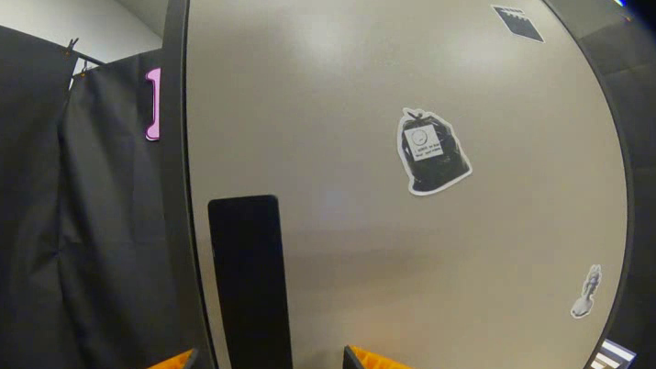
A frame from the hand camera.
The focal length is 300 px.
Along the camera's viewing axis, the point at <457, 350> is 0.15 meters out.
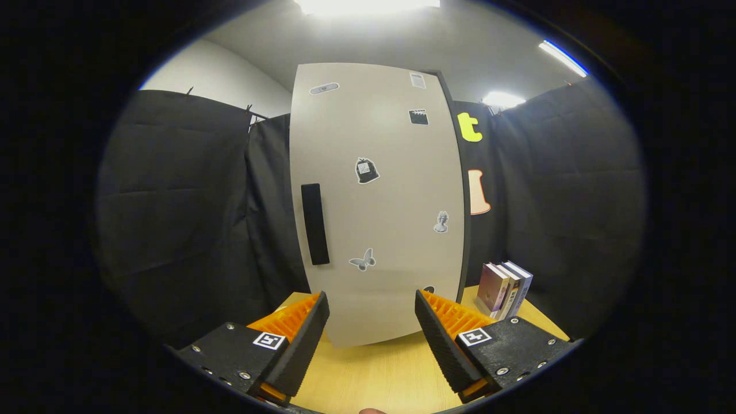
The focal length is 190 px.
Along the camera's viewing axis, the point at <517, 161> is 0.89 meters out.
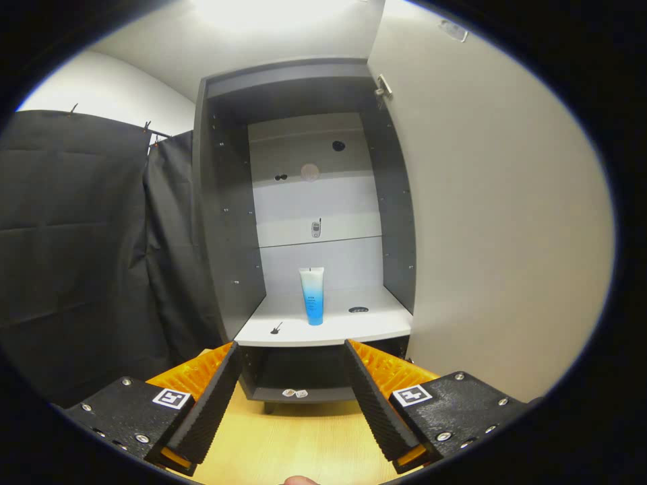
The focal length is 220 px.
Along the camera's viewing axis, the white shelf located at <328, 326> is 0.40 meters out.
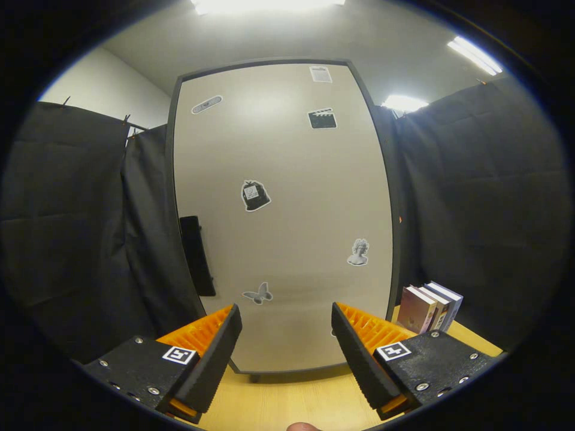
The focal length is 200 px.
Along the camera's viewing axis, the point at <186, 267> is 0.29 meters out.
